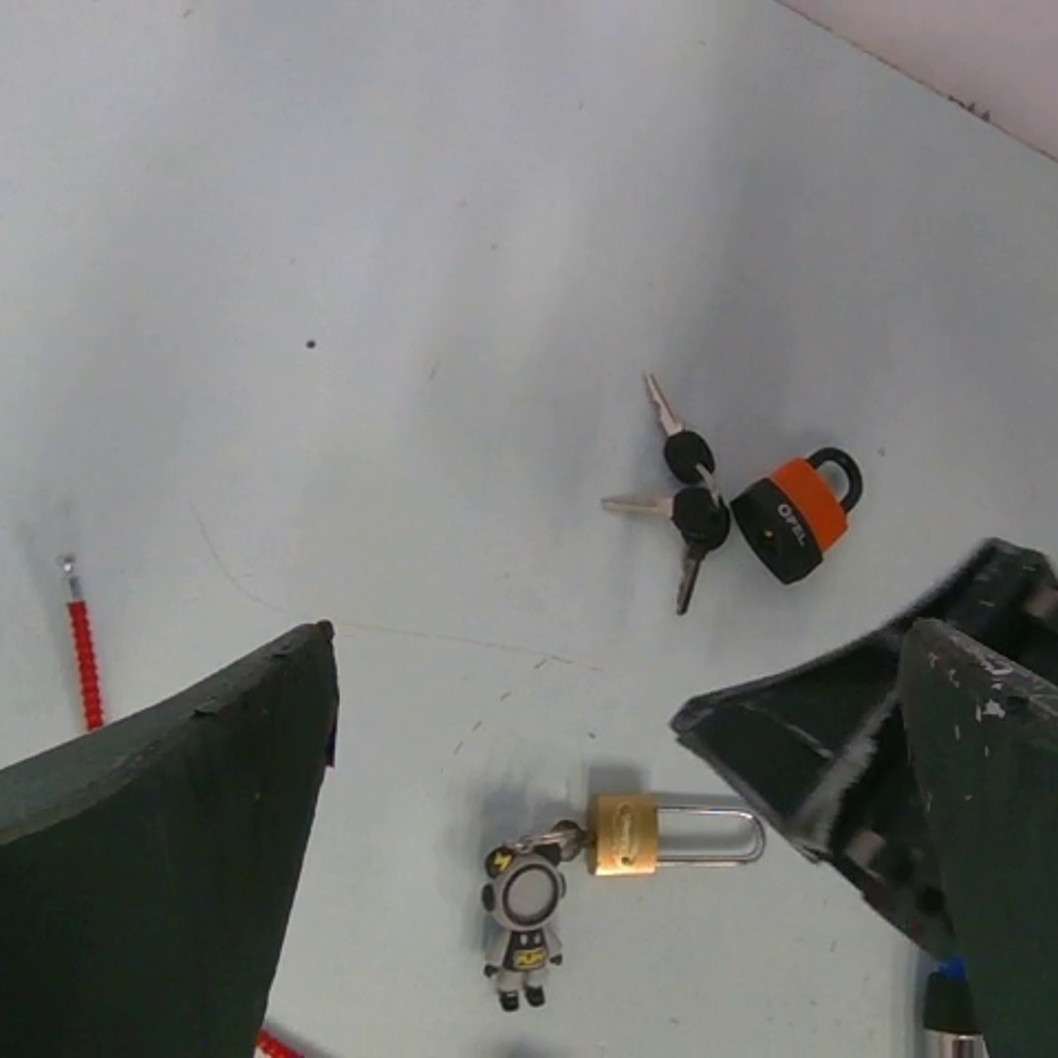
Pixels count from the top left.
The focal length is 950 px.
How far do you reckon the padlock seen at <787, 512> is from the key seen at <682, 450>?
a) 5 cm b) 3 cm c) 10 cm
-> a)
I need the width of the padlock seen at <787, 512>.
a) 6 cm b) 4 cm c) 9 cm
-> b)
